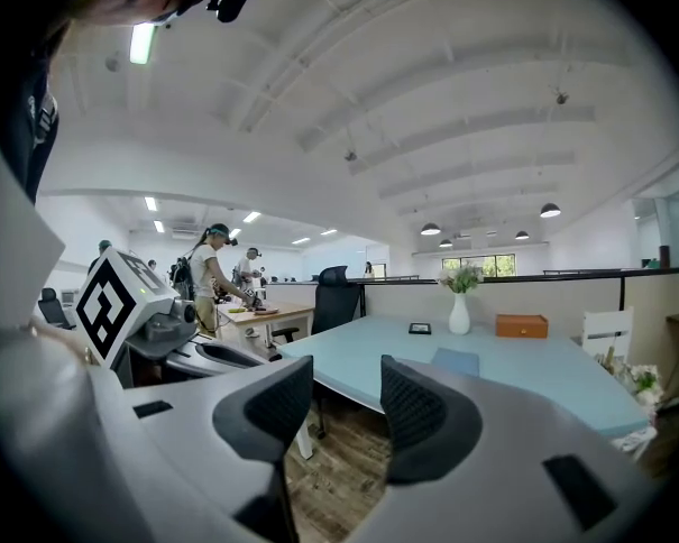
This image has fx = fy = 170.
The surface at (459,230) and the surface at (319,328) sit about 21.2 feet from each other.
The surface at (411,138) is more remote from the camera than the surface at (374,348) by 6.9 feet.
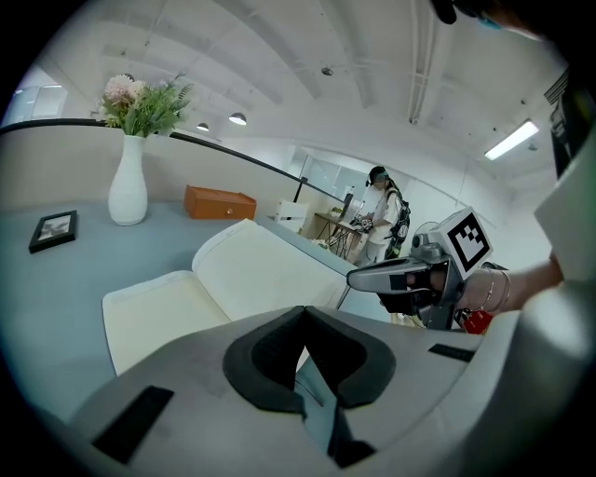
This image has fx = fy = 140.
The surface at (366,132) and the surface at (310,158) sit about 6.5 feet from each other.
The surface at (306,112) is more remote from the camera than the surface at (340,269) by 9.1 feet.
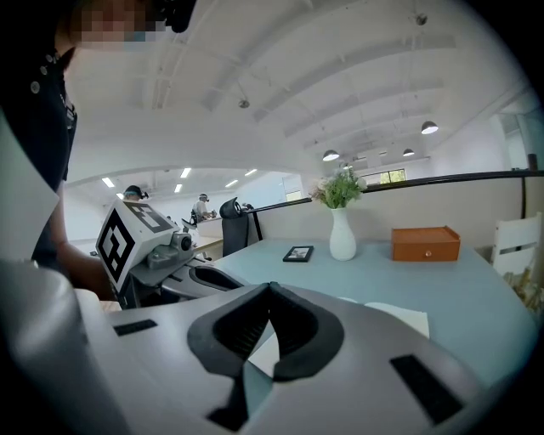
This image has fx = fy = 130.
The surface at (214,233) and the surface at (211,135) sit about 7.3 feet from each other.
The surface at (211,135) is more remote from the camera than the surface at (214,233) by 2.3 feet.
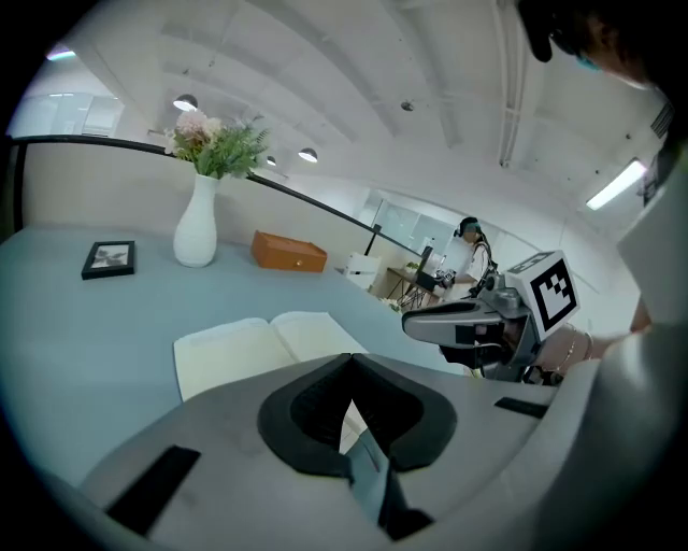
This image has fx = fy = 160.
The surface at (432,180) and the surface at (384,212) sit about 5.9 feet from each other.
